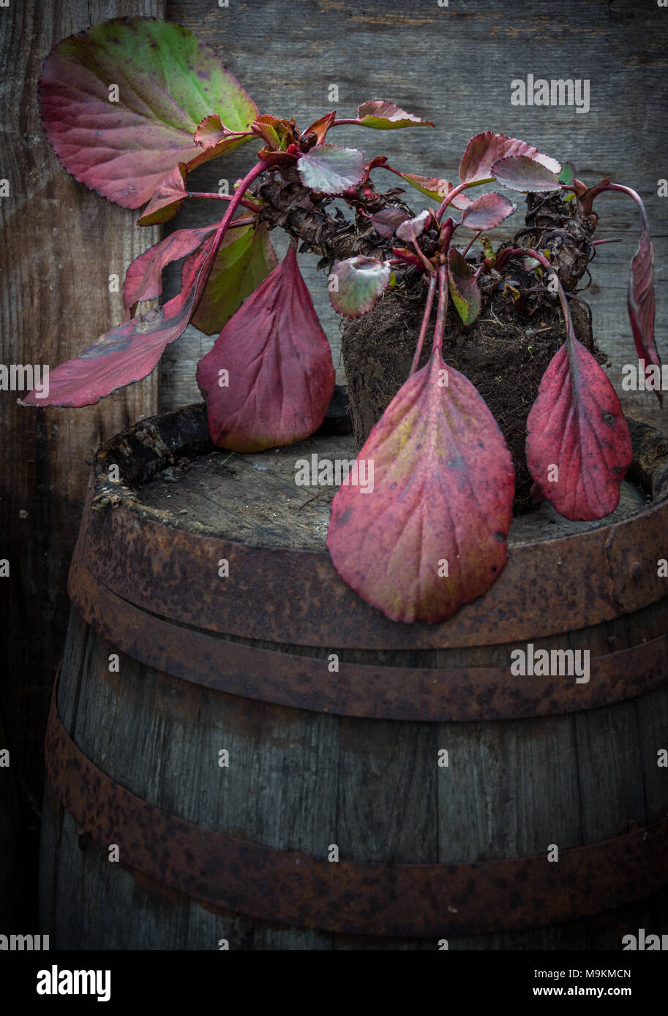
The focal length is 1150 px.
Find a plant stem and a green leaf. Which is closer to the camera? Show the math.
Plant stem: at (424, 323), depth: about 51.7 cm
Green leaf: at (135, 104), depth: about 68.1 cm
Comparison: 51.7 < 68.1
Closer to the camera: plant stem
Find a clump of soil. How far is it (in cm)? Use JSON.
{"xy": [466, 349], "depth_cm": 55.9}
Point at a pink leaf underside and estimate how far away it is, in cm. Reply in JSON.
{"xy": [427, 502], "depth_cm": 48.9}
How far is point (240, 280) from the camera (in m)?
0.690
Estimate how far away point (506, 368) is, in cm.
56.1
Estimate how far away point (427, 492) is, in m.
0.490
